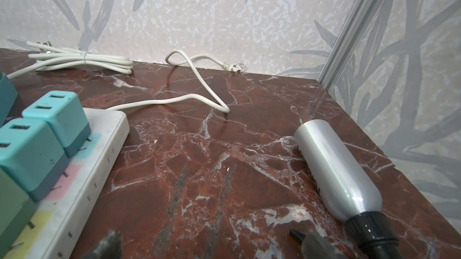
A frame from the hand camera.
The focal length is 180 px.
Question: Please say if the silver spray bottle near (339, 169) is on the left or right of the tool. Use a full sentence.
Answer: With respect to the fingers, the silver spray bottle near (339, 169) is located on the right.

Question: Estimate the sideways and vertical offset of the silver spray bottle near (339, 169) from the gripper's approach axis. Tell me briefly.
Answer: Go 13.7 cm to the right and 2.8 cm down.

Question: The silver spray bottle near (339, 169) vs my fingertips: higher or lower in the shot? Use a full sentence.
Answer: The silver spray bottle near (339, 169) is higher in the shot.

